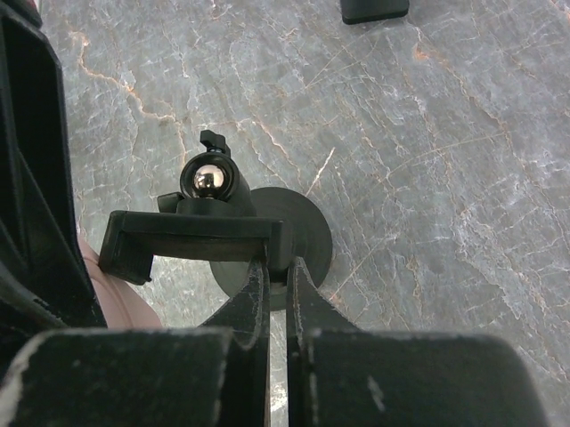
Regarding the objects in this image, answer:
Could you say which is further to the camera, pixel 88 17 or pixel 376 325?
pixel 88 17

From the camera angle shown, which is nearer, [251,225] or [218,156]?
[251,225]

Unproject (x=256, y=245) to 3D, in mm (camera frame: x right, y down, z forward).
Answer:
(-11, 12, 137)

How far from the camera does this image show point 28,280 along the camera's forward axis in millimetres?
70

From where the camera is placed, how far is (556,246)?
0.953ft

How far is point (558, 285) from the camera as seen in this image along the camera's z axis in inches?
11.14

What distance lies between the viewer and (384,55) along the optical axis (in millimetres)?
359

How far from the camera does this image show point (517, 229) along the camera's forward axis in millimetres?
298

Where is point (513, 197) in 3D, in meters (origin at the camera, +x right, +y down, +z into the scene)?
(0.204, -0.015, 0.305)

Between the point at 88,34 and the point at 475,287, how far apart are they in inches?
19.93

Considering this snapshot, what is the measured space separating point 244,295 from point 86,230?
1.044ft

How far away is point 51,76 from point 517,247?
0.338m

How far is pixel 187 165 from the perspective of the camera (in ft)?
0.507

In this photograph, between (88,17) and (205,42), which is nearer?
(205,42)

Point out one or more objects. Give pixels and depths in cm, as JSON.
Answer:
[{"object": "marble-patterned desk", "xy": [427, 160], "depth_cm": 32.4}]

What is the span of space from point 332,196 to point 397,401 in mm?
302

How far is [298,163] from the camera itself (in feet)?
1.118

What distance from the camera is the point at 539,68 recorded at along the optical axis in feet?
1.092
